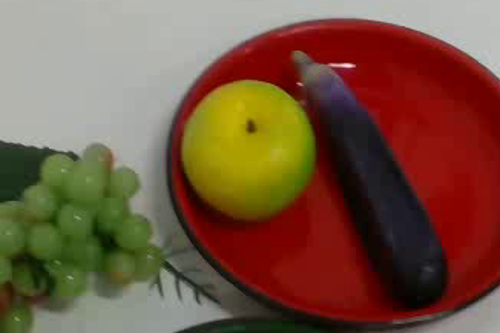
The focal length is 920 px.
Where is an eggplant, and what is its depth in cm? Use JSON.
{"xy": [391, 218], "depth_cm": 55.6}
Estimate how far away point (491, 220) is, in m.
0.60
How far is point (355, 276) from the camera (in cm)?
57.6
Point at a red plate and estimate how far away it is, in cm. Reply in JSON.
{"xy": [459, 134], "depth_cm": 63.2}
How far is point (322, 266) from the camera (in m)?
0.58
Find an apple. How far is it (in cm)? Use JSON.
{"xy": [249, 138], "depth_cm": 54.7}
